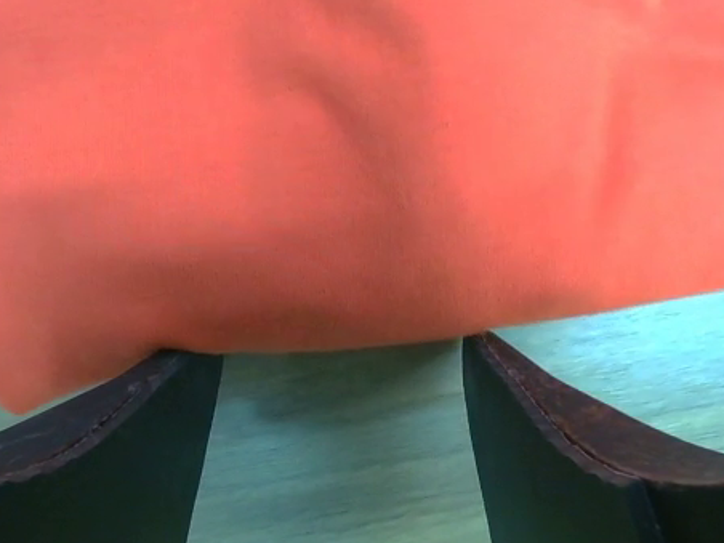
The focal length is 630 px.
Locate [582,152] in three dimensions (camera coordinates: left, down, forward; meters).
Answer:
(-0.049, -0.027, 0.140)

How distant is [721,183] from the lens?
0.475ft

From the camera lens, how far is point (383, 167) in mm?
136

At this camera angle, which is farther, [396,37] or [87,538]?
[396,37]

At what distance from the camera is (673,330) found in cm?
15.9

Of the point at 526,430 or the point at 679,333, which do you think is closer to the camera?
the point at 526,430

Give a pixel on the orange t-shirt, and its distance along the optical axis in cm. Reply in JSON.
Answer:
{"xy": [361, 101], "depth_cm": 13.4}

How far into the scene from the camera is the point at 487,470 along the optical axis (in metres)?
0.122

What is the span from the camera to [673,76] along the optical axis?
5.51 inches

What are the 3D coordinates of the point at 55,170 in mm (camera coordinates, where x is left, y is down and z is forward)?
(64, -21, 131)

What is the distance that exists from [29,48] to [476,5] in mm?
93

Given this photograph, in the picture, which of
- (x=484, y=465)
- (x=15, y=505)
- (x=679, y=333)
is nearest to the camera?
(x=15, y=505)

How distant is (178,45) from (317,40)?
0.029m

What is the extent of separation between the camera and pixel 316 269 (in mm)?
138

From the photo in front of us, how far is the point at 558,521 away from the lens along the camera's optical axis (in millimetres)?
80

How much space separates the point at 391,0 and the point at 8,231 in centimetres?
9.4

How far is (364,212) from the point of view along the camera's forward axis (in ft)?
0.450

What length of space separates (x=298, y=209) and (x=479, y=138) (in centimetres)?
4.2
